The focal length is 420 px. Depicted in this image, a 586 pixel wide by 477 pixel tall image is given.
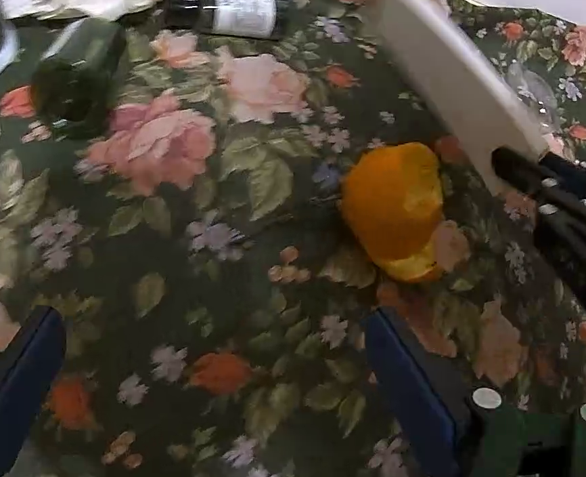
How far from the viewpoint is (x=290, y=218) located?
0.190 m

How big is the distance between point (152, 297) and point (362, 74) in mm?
183

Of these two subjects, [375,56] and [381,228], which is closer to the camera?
[381,228]

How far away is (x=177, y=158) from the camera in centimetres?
18.3

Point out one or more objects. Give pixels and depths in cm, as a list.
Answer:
- peel (397, 211): 17.1 cm

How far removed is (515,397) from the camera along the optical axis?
195 millimetres

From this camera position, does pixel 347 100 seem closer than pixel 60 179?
No

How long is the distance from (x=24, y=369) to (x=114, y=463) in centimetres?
7.7

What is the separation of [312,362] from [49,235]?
0.123 metres

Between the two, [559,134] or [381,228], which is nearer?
[381,228]

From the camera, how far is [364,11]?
255mm

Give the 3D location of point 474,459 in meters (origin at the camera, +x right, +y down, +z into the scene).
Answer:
(0.034, 0.040, 0.062)

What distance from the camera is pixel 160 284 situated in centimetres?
16.0

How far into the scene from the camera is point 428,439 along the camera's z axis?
0.079 m

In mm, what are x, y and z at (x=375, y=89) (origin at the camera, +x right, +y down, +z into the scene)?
(54, -89, 242)

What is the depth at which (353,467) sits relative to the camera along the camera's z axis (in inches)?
6.17

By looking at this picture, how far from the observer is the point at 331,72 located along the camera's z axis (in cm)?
23.6

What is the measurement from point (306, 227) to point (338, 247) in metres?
0.018
